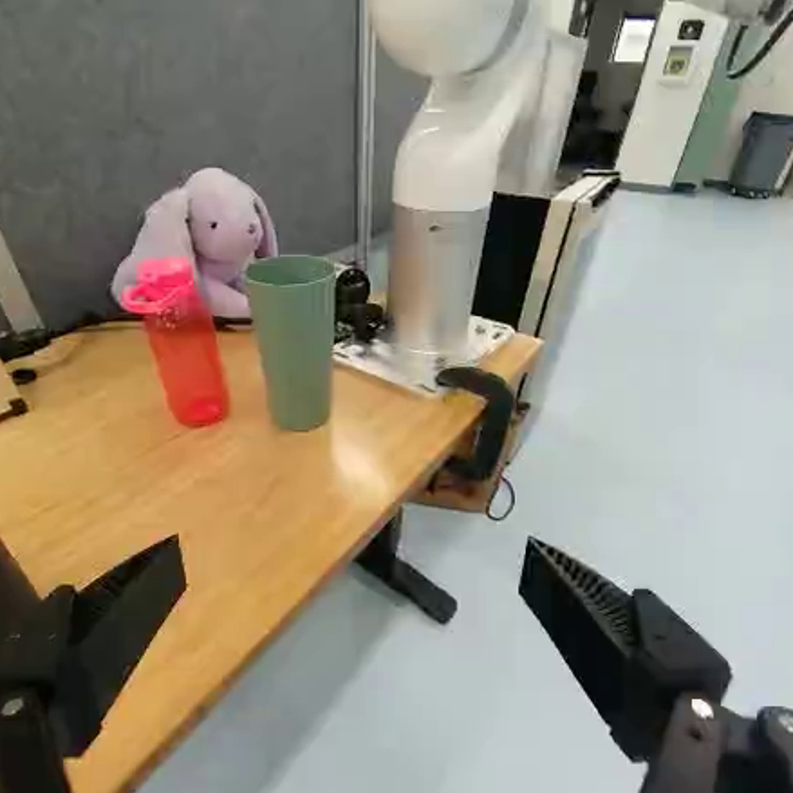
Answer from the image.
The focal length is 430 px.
If a robot told to pick up whichever of the curved black clamp or the pink bottle at 167,300 is on the right grabbed the wrong one, which did it grab?
the pink bottle
Which of the pink bottle at 167,300 or the lilac plush could the wrist camera touch with a longer straight move?
the lilac plush
A person faces the camera. To push the curved black clamp toward the pink bottle at 167,300, which way should they slide it, their left or right?
right
If the picture were mirrored top-to-bottom, would the lilac plush then sit nearer the top edge than the curved black clamp?
no
